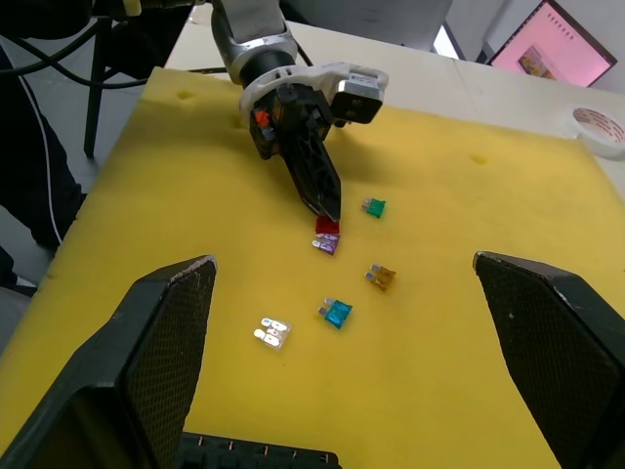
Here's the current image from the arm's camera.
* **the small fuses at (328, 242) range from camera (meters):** 0.290
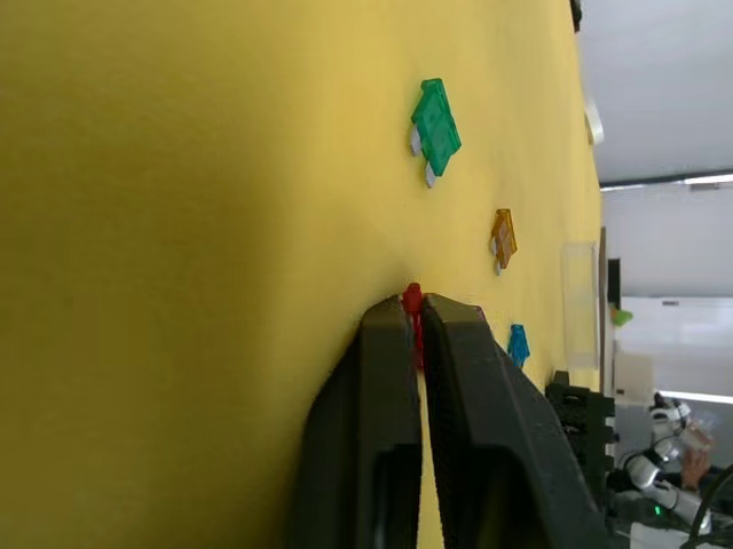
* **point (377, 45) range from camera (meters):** 0.094
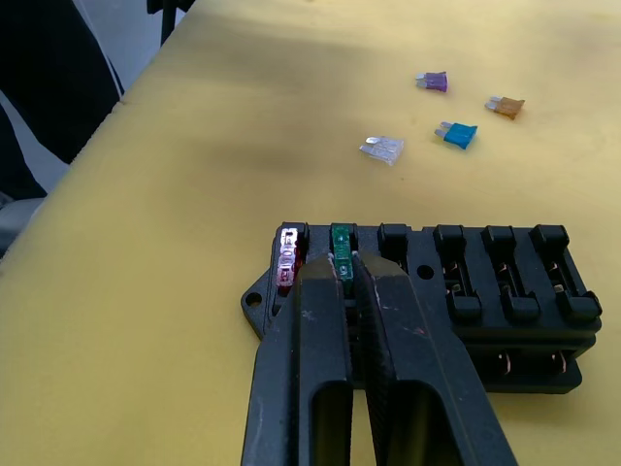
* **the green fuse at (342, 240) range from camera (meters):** 0.122
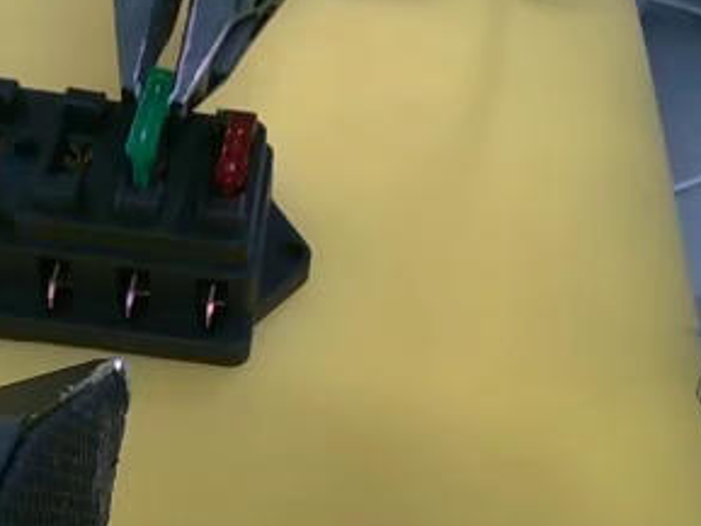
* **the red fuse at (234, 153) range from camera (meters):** 0.174
